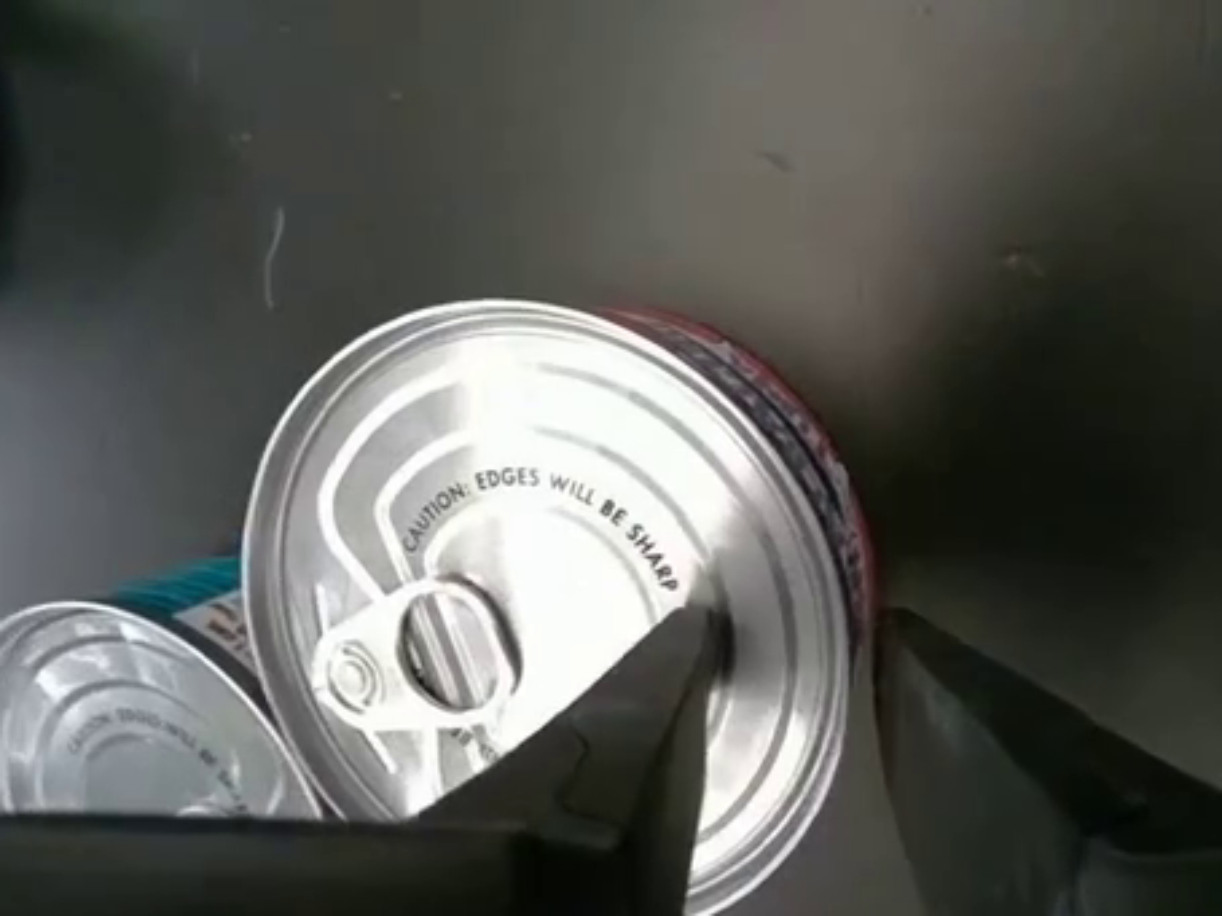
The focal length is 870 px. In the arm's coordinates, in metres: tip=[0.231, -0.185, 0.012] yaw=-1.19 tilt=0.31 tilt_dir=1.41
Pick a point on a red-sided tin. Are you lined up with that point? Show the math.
Red-sided tin: at (557, 581)
Spot straight below the gripper: (764, 642)
Error right in the picture ≈ -0.023 m
Error up in the picture ≈ 0.010 m
Picture right, in the arm's axes = (cos(yaw), sin(yaw)) = (cos(-1.19), sin(-1.19)) = (0.372, -0.928)
Picture up, in the arm's axes = (-sin(yaw), cos(yaw)) = (0.928, 0.372)
Move = error right × picture right + error up × picture up = -0.023 × (0.372, -0.928) + 0.010 × (0.928, 0.372) = (0.001, 0.025) m
New position = tip + move = (0.231, -0.185) + (0.001, 0.025) = (0.232, -0.160) m
Length of the move = √(0.001² + 0.025²) = 0.025 m
Lined up (within 0.02 m)? 0.025 ≥ 0.02, so no
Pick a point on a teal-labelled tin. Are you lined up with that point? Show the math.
Teal-labelled tin: at (114, 713)
Spot straight below the gripper: (764, 642)
Error right in the picture ≈ -0.095 m
Error up in the picture ≈ -0.016 m
Picture right, in the arm's axes = (cos(yaw), sin(yaw)) = (cos(-1.19), sin(-1.19)) = (0.372, -0.928)
Picture up, in the arm's axes = (-sin(yaw), cos(yaw)) = (0.928, 0.372)
Move = error right × picture right + error up × picture up = -0.095 × (0.372, -0.928) + (-0.016) × (0.928, 0.372) = (-0.050, 0.082) m
New position = tip + move = (0.231, -0.185) + (-0.050, 0.082) = (0.181, -0.103) m
Length of the move = √((-0.050)² + 0.082²) = 0.096 m
Lined up (within 0.02 m)? 0.096 ≥ 0.02, so no
